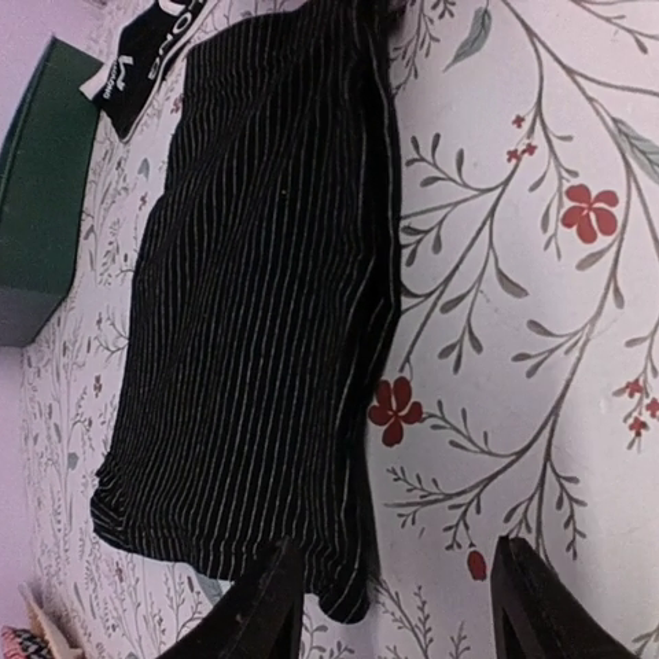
To set a cup down right next to the green divided tray at (26, 247), which side of the image should it go on, left or right?
Left

If a marble started at the green divided tray at (26, 247) and rolled straight toward the left edge of the photo, would it cross the photo's centre line?
No

